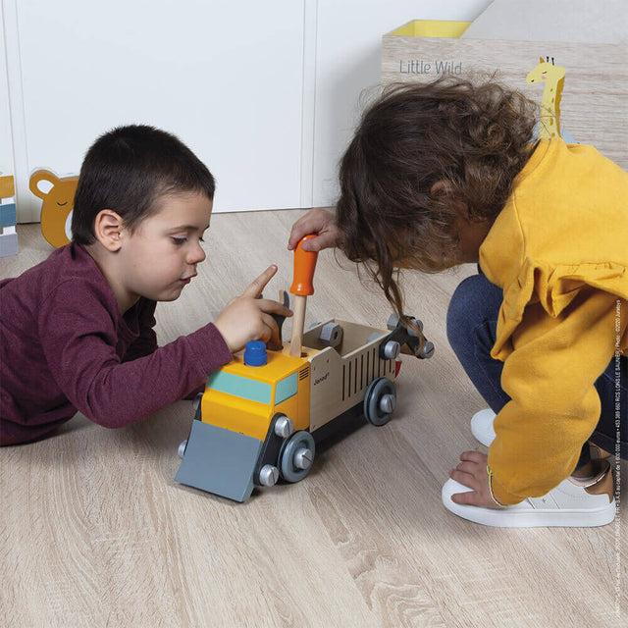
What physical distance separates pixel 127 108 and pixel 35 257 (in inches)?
18.3

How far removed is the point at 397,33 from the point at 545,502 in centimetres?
149

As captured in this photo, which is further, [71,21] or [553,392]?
[71,21]

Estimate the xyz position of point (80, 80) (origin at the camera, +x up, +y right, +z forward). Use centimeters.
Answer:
(55, -55, 185)

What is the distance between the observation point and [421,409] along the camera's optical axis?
1.13 m

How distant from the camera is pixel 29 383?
3.22 ft

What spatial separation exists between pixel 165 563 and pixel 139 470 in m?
0.19

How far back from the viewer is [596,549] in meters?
0.85

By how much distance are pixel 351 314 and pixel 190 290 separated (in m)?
0.32

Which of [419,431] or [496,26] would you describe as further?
[496,26]

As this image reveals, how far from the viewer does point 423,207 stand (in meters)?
0.74

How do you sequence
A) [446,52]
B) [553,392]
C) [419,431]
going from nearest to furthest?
[553,392] → [419,431] → [446,52]

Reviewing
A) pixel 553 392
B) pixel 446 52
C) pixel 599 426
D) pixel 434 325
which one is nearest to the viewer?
pixel 553 392

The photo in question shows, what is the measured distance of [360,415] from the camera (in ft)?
3.50

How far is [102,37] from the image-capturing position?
1830 millimetres

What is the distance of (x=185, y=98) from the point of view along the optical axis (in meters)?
1.94

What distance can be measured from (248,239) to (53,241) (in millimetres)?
437

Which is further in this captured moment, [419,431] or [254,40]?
[254,40]

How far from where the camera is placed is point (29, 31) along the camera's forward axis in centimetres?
177

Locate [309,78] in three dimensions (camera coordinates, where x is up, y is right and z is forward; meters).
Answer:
(0.61, -0.01, 2.02)

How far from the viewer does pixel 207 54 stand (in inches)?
75.5

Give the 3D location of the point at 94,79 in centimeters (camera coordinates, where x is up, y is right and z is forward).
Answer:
(55, -52, 186)

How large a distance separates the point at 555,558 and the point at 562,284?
331mm
